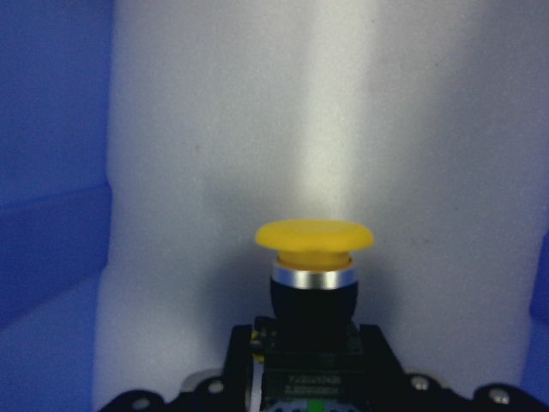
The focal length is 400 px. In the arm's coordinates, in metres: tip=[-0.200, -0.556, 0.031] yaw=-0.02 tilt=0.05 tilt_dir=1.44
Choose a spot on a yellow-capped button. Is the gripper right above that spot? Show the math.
Yellow-capped button: pixel (313, 257)
Going straight down, the gripper lands at: (305, 349)
Offset right in the image: about 0.001 m
Offset up in the image: about 0.042 m
Image right, in the arm's axes = (cos(yaw), sin(yaw)) = (cos(-0.02), sin(-0.02)) = (1.000, -0.020)
Image up, in the arm's axes = (-sin(yaw), cos(yaw)) = (0.020, 1.000)
Move = offset right * image right + offset up * image up = 0.001 * (1.000, -0.020) + 0.042 * (0.020, 1.000) = (0.002, 0.042) m
New position = tip + move = (-0.200, -0.556) + (0.002, 0.042) = (-0.198, -0.514) m
Distance to move = sqrt(0.002^2 + 0.042^2) = 0.042 m
Lined up (within 0.02 m)? 0.042 >= 0.02, so no
